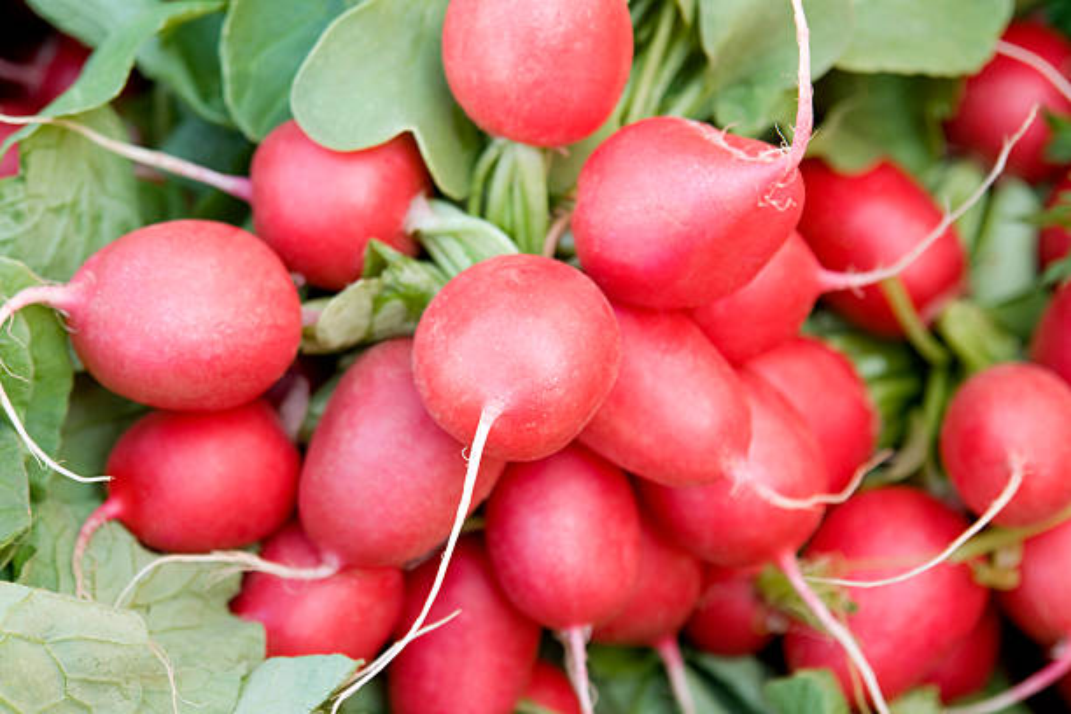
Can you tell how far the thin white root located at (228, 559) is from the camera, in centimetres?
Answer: The depth is 24.2 centimetres.
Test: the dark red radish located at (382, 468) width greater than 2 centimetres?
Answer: yes
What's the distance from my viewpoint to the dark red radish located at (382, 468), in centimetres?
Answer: Estimated at 24.0 centimetres.
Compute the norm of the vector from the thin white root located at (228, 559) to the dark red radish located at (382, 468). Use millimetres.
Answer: They're about 28 millimetres apart.
